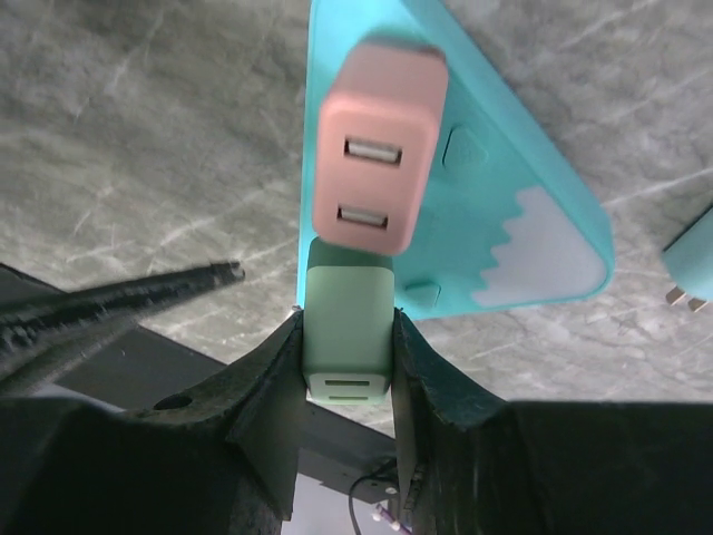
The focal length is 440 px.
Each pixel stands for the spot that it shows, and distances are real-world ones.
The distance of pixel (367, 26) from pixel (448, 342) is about 19 cm.
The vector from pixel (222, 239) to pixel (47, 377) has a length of 12 cm.
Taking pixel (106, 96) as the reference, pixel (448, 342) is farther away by 9 cm.
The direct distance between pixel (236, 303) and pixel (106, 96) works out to 13 cm.
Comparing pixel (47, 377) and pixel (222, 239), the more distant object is pixel (222, 239).
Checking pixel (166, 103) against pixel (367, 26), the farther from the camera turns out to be pixel (166, 103).
